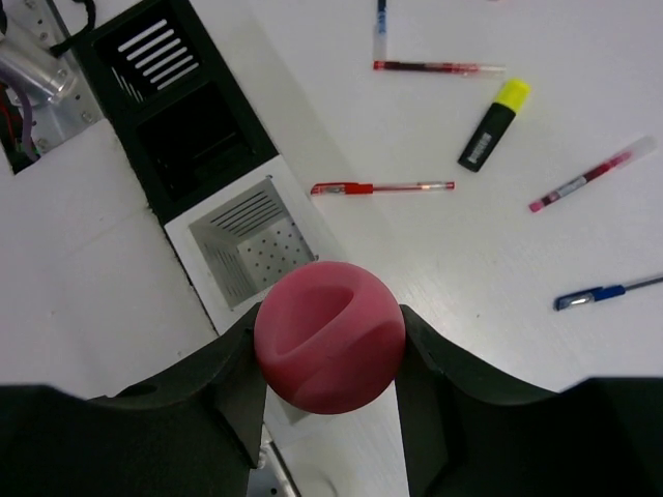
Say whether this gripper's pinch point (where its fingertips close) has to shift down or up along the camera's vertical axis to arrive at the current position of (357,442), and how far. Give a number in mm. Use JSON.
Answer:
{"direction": "down", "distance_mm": 164}

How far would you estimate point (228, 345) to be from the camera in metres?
0.10

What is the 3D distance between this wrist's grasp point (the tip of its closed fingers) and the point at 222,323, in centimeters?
17.4

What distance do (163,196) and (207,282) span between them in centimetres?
7.9

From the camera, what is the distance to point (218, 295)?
30.1 cm

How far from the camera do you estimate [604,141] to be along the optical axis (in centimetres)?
41.4

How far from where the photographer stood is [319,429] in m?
0.40

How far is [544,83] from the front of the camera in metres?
0.43

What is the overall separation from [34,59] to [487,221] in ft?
1.72

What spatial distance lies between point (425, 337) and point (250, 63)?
1.484 feet

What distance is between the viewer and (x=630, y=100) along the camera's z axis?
0.42 meters

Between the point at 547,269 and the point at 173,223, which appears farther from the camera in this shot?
the point at 547,269

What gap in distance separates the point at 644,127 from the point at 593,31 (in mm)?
118

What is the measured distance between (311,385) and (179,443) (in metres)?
0.05

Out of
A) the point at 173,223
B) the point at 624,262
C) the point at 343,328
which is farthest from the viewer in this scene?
the point at 624,262

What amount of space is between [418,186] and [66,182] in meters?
0.40

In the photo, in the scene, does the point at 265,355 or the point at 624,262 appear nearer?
the point at 265,355

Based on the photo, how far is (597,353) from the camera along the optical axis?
1.267ft

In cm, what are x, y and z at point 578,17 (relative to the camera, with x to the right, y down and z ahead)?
(25.9, -25.6, 43.6)

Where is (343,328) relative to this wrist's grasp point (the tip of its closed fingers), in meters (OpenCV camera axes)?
(0.004, -0.001, -0.040)

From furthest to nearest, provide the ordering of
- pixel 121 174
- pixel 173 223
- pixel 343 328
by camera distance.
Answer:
pixel 121 174
pixel 173 223
pixel 343 328

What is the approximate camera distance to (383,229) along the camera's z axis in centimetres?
42.5

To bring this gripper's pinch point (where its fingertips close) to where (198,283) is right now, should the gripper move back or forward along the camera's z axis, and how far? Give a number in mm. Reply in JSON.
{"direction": "forward", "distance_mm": 156}

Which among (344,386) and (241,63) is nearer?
(344,386)

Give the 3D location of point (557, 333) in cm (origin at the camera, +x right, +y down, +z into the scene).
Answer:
(21.2, 7.8, 39.2)

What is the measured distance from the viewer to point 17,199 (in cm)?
47.0

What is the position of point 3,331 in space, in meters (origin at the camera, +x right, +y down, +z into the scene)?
(-0.373, 0.087, 0.447)
